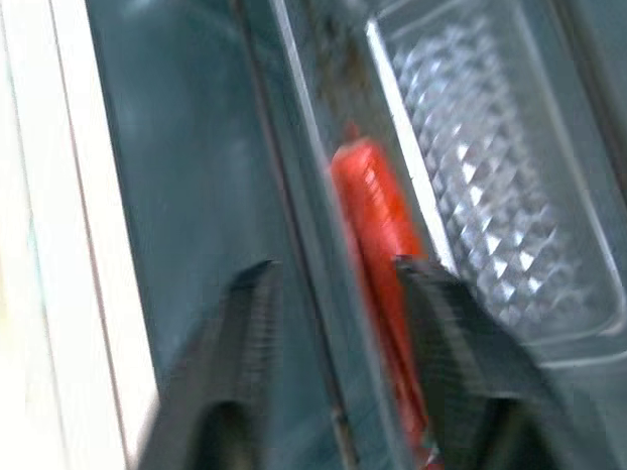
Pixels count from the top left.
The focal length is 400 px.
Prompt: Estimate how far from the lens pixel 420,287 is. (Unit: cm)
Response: Approx. 7.9 cm.

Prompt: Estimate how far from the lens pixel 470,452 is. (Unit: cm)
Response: Approx. 6.3 cm.

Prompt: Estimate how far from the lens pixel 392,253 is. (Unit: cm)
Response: Approx. 10.9 cm.

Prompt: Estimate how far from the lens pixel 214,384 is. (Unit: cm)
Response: Approx. 6.1 cm.

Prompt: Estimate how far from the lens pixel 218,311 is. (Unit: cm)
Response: Approx. 7.4 cm.

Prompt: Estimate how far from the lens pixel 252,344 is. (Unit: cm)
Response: Approx. 6.7 cm.

